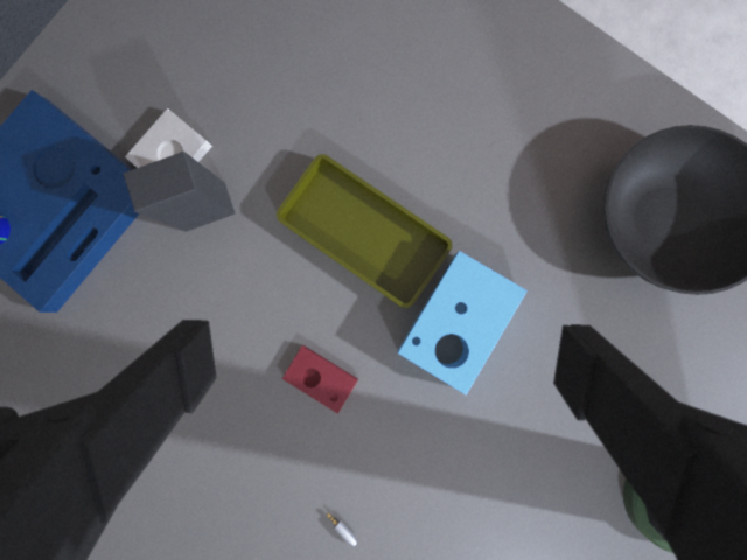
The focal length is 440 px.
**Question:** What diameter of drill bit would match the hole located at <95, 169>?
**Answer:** 1.1 cm

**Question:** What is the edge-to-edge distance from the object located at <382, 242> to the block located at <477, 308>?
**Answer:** 0.6 cm

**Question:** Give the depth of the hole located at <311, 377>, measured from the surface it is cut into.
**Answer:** 0.8 cm

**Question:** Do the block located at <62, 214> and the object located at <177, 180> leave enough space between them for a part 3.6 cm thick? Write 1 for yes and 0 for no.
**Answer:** 0

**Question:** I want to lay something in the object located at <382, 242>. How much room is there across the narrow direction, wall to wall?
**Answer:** 7.6 cm

